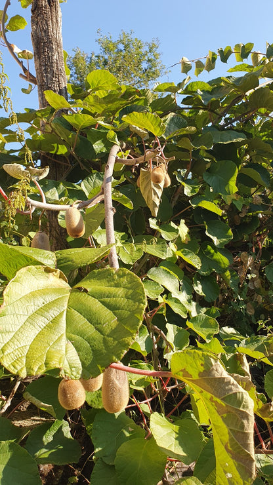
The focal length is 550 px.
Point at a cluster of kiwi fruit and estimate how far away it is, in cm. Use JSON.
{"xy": [102, 381], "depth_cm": 83.4}
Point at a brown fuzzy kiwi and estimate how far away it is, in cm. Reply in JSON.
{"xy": [115, 390], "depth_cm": 80.9}
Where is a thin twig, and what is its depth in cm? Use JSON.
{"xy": [109, 205], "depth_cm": 91.3}
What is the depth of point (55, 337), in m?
0.739
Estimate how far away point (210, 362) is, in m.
0.853
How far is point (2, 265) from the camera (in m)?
0.903
